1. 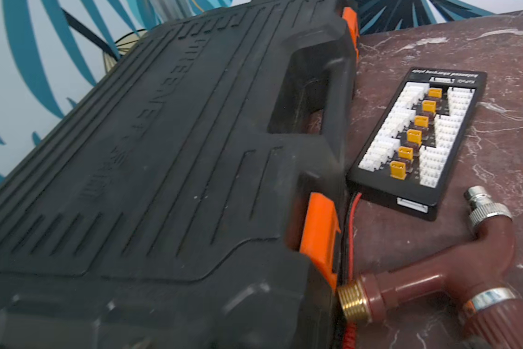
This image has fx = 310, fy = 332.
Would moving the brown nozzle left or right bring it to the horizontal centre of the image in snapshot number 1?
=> left
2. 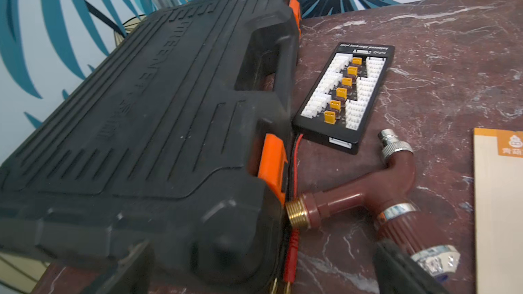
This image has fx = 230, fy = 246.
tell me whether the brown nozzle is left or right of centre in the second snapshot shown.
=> right
